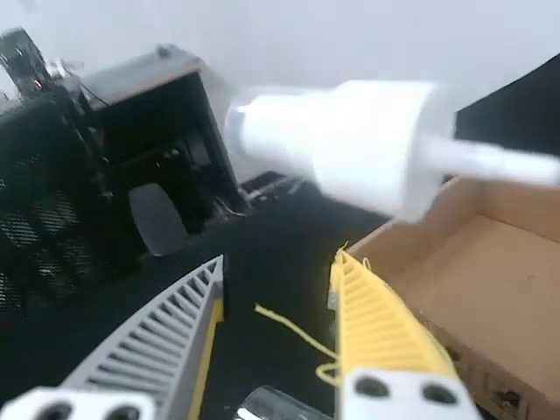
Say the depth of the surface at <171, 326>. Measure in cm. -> 9.6
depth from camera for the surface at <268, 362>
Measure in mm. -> 318
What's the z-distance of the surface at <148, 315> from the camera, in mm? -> 100
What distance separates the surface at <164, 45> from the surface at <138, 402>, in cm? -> 144.8
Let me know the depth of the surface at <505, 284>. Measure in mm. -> 355
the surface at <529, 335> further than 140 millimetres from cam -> yes
